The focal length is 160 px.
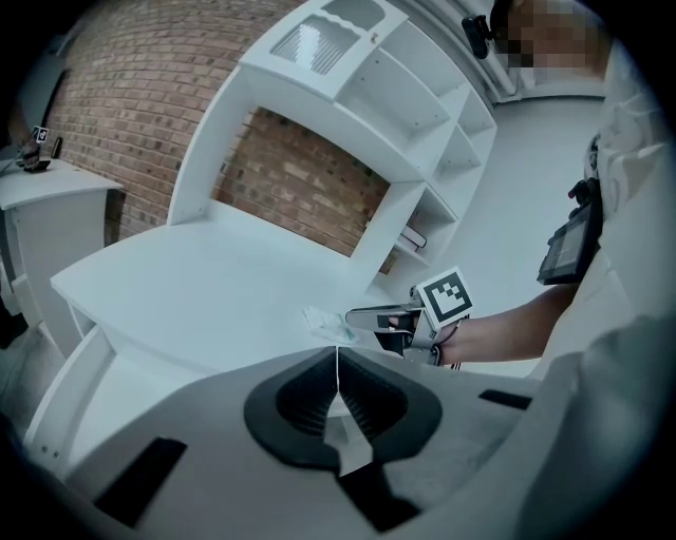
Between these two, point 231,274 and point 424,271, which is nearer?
point 231,274

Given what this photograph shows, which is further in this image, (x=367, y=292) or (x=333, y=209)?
(x=333, y=209)

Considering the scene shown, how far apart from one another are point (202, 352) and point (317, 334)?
196 mm

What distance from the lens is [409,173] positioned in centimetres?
51.9

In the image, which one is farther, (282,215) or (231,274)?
(282,215)

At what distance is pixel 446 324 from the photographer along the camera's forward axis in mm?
176

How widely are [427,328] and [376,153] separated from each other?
23.36 inches

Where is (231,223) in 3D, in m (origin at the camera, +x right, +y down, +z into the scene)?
(-0.436, -0.193, 0.584)

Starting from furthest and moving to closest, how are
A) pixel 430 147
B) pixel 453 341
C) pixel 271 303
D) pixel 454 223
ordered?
pixel 454 223
pixel 430 147
pixel 271 303
pixel 453 341

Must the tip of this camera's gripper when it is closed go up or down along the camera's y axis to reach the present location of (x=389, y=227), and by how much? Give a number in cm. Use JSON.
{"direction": "up", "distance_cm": 22.2}

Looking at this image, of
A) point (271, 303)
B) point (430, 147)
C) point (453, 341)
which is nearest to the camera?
point (453, 341)

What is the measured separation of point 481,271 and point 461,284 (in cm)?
88.0

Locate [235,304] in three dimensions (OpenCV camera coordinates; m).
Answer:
(-0.184, 0.065, 0.259)

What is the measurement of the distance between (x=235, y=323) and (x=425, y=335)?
0.924ft

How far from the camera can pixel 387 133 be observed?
59.5cm

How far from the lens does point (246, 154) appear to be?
547 millimetres

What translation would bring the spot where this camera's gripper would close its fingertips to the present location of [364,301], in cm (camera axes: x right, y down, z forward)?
(9.9, 6.8, 47.7)

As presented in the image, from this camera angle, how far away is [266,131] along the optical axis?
20.72 inches

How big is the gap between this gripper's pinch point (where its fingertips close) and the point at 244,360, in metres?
0.162

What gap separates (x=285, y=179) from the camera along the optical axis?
2.101ft

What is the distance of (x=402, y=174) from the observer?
551mm

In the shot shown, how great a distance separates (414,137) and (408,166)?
1.055 feet

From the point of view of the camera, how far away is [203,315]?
19.8 centimetres

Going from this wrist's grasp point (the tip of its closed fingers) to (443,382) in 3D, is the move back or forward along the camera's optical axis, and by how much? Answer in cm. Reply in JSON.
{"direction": "back", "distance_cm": 5.8}

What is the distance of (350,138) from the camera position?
482 millimetres

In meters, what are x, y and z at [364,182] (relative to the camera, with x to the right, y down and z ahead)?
(0.143, -0.433, 0.737)

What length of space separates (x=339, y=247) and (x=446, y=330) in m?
0.700
